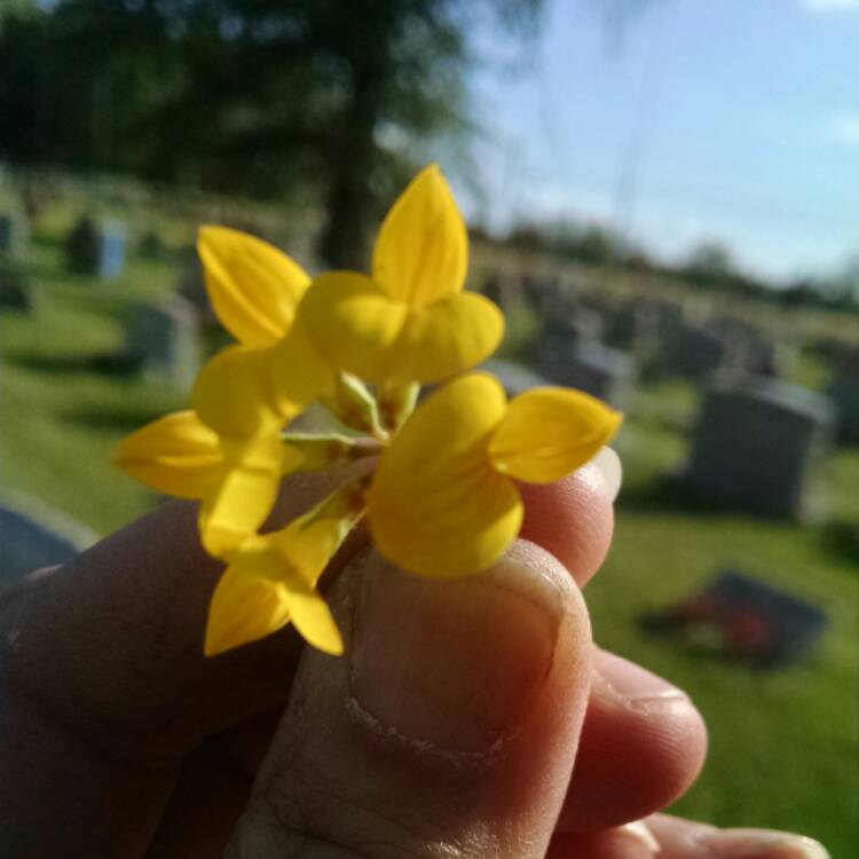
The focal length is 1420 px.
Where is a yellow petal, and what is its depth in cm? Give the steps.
Location: (446, 486)
Edge pixels: (427, 575), (466, 376)
Span in the image = sqrt((466 - 427)^2 + (575 - 376)^2) = 203 px
Physical span: about 1.4 cm
Distance from the camera = focal length * physical span / span in the image = 1420 * 1.4 / 203 = 9.8 cm
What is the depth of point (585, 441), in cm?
10.3
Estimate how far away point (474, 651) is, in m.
0.124
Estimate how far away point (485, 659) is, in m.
0.125
